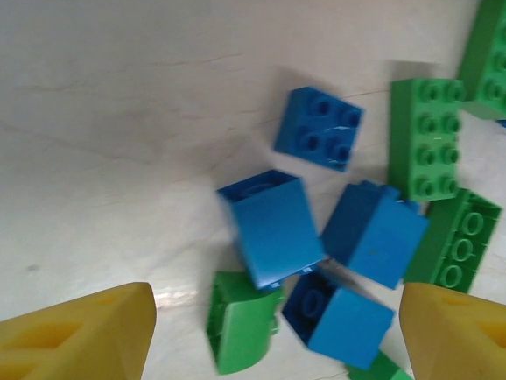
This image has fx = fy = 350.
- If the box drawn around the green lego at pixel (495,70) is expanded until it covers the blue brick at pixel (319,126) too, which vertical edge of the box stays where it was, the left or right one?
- Right
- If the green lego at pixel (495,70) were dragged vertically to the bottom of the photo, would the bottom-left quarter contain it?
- No
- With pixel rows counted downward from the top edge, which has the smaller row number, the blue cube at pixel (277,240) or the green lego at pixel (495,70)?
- The green lego
